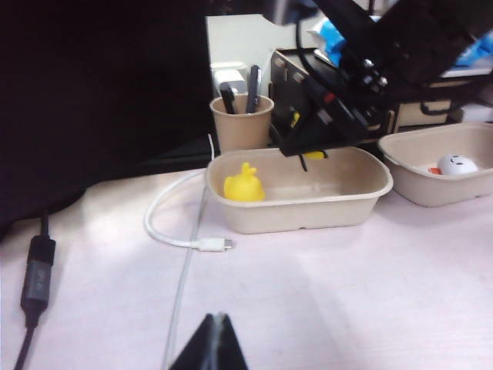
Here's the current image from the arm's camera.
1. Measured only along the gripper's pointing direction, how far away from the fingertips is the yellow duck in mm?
Approx. 230 mm
